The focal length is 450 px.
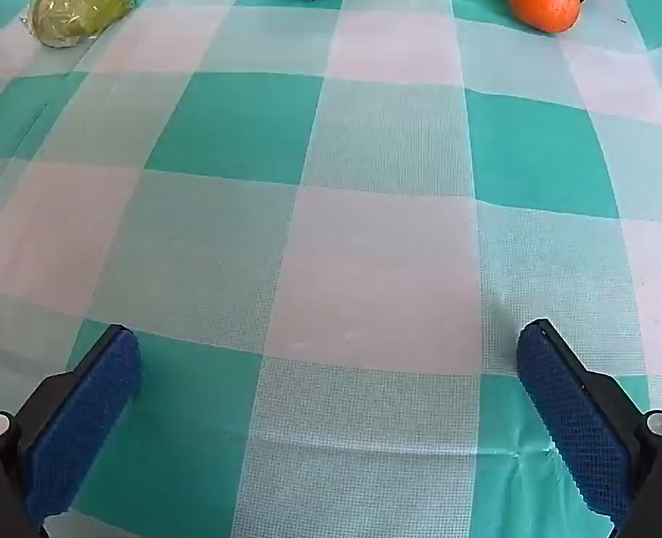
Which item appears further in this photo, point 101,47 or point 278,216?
point 101,47

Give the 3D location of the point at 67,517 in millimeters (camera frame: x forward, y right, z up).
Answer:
(95, -71, -71)

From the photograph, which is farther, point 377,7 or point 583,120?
point 377,7

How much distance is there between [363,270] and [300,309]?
21 mm

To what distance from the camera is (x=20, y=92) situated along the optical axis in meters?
0.176

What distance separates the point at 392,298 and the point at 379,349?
0.61 inches

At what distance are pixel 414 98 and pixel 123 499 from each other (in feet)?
0.552

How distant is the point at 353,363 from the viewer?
118mm

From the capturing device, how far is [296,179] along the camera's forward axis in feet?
0.481

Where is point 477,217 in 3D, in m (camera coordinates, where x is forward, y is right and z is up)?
(0.139, 0.047, 0.016)

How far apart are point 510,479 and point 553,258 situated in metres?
0.069

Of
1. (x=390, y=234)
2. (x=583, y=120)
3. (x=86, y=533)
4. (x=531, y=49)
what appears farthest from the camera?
(x=531, y=49)

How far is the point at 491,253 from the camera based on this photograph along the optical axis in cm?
13.3

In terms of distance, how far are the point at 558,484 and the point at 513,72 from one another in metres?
0.163

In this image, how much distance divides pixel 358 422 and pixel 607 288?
0.289ft

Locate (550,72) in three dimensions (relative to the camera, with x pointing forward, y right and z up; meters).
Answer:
(0.175, 0.102, 0.087)

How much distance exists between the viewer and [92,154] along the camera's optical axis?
0.504ft

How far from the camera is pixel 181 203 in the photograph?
14.2 centimetres

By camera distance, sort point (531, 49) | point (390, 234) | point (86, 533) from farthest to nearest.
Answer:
point (531, 49)
point (390, 234)
point (86, 533)

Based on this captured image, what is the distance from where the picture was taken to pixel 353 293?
12.7 cm

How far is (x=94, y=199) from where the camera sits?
14.3 cm

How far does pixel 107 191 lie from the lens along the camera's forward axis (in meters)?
0.145

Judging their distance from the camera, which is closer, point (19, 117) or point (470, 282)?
point (470, 282)
